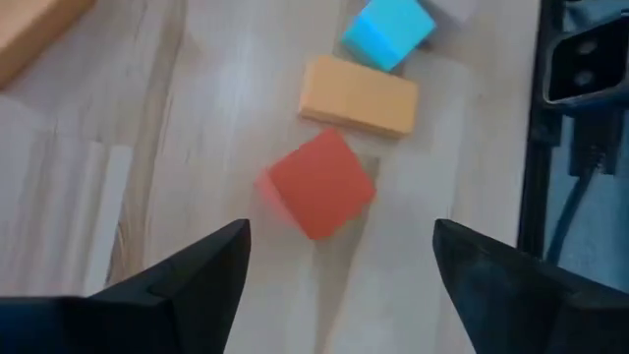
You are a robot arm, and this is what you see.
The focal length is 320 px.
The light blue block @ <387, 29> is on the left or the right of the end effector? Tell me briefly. From what I can see, right.
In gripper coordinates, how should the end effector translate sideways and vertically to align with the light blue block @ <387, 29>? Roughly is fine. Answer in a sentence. The alignment correction needed for the light blue block @ <387, 29> in the end effector's frame is 2 cm to the right and 7 cm up.
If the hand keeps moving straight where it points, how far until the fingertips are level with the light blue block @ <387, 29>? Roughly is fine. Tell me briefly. Approx. 7 cm.
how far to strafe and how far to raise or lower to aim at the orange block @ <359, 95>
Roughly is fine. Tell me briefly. 1 cm to the right and 4 cm up.
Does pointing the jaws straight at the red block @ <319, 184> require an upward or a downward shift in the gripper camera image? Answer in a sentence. Shift up, then it points at the red block @ <319, 184>.
